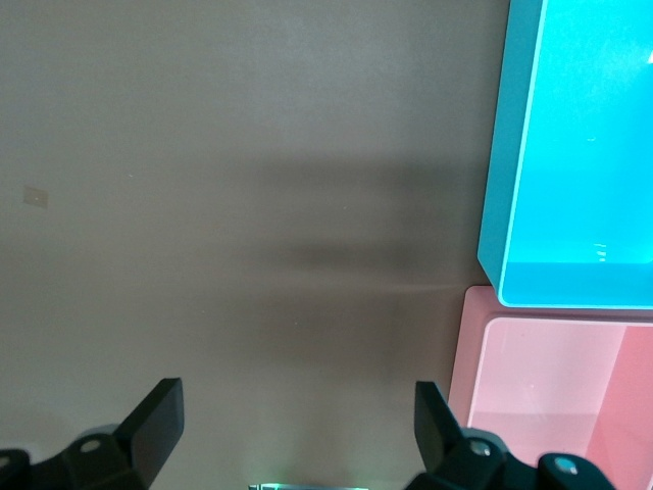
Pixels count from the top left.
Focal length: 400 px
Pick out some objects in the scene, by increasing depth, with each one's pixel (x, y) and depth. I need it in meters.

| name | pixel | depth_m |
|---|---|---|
| blue plastic bin | [567, 216] | 0.479 |
| pink plastic bin | [579, 382] | 0.551 |

